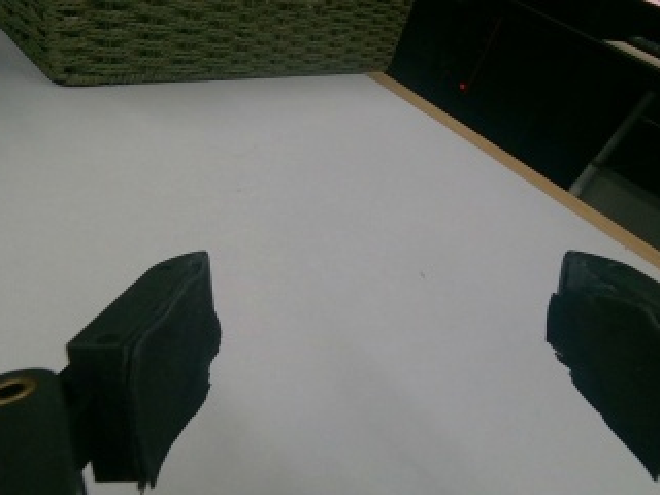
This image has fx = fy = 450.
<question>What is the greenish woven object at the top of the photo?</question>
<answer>A woven basket</answer>
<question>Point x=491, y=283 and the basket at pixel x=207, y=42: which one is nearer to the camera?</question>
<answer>point x=491, y=283</answer>
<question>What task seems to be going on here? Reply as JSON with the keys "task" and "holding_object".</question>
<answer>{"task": "unclear; the open gripper is above a bare part of the table", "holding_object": false}</answer>
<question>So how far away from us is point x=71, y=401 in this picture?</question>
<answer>65 millimeters</answer>
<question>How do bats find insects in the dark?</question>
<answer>Many bats make high-pitched calls and listen for the echoes that bounce back.</answer>
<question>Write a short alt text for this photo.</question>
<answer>Open gripper over a white tabletop near a woven basket</answer>
